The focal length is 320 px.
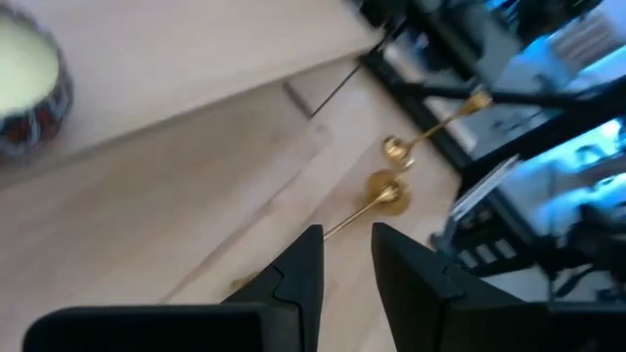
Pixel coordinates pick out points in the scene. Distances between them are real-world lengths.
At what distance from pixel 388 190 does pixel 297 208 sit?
12.2 cm

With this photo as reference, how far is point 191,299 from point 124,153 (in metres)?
0.150

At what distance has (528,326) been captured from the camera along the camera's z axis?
38 millimetres

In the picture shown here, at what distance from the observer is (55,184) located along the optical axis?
254 mm

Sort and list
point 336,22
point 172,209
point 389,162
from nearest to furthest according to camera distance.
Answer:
point 172,209, point 336,22, point 389,162

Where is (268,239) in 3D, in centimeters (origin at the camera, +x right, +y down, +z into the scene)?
(-5.0, 6.4, 33.9)

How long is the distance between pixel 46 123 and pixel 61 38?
74 mm

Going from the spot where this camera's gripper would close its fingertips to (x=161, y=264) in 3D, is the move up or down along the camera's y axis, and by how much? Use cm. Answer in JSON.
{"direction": "down", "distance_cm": 5.4}

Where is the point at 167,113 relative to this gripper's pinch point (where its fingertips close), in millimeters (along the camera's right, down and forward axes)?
(-91, -55, 64)

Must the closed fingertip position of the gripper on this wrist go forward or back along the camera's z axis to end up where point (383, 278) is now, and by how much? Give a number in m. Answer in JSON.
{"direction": "back", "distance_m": 0.018}

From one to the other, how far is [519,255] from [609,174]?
13.409ft

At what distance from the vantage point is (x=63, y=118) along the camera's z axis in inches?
4.89

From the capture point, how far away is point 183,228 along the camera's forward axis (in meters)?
0.295

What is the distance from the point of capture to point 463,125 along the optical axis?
2.414 feet

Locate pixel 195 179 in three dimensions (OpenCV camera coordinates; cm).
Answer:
(-12.3, 0.0, 32.3)

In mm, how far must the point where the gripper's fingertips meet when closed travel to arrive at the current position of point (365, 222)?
329

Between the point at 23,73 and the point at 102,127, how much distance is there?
4.2cm

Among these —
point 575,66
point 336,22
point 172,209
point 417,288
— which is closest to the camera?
point 417,288

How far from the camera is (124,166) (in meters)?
0.291

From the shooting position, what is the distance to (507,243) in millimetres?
643

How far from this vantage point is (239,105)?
39.9 centimetres

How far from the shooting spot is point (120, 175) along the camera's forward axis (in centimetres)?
28.5

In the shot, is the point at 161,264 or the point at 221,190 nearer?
the point at 161,264

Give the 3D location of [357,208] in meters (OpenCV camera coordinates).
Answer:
(0.058, 0.040, 0.434)

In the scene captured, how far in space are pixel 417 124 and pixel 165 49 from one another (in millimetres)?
523

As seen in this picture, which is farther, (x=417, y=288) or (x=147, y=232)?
(x=147, y=232)

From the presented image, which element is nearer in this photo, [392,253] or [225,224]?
[392,253]
